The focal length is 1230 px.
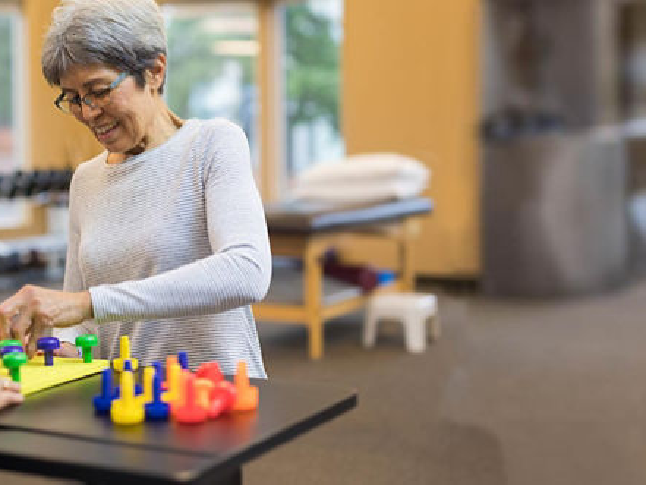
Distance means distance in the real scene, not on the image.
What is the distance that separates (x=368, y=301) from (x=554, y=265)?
3.97 feet

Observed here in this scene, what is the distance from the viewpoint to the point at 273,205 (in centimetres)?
443

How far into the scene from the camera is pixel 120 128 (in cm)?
149

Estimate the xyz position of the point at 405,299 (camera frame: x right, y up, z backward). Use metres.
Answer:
(0.26, -0.18, -3.88)

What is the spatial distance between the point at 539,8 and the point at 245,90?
5.00 feet

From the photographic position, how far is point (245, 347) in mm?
1555

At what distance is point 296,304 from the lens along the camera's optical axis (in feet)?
13.2

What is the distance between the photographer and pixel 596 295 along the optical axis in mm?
5196

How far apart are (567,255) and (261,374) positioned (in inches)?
153

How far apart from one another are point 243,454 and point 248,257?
40 centimetres

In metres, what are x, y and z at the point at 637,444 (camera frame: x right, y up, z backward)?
(0.78, -0.50, -3.11)

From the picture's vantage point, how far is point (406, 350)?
3241 mm

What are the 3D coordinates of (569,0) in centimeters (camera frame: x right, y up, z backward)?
(108, 106, -545)

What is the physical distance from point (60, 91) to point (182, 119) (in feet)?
0.54

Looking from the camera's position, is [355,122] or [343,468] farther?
[355,122]

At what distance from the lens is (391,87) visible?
11.7ft

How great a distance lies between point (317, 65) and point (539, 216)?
93.6 inches

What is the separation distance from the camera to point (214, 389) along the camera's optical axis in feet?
3.79

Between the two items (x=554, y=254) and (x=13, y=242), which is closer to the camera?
(x=554, y=254)

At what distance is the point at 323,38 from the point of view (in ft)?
9.81

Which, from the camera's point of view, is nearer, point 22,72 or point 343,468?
point 343,468

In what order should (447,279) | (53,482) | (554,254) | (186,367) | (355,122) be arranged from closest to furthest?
(186,367) → (53,482) → (355,122) → (447,279) → (554,254)

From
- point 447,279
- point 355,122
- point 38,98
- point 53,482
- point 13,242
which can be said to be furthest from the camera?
point 13,242
